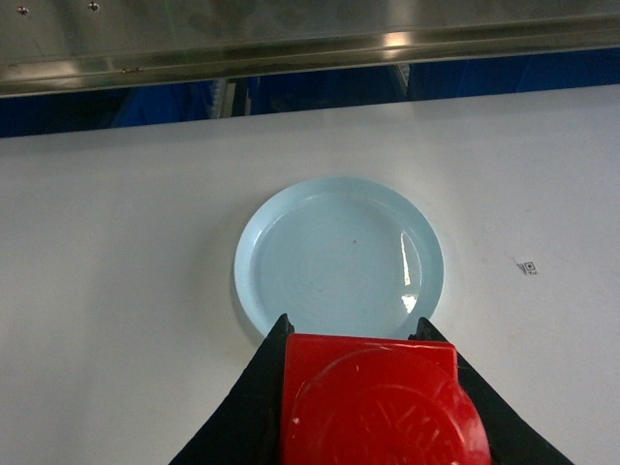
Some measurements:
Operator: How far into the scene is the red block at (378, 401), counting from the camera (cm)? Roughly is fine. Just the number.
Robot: 6
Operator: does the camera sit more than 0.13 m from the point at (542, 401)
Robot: yes
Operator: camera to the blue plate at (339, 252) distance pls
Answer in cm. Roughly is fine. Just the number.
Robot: 36
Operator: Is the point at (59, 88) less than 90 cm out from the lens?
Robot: yes
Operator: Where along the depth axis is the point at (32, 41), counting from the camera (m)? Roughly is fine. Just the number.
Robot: 0.33
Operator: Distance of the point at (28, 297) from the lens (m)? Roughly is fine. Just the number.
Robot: 0.35
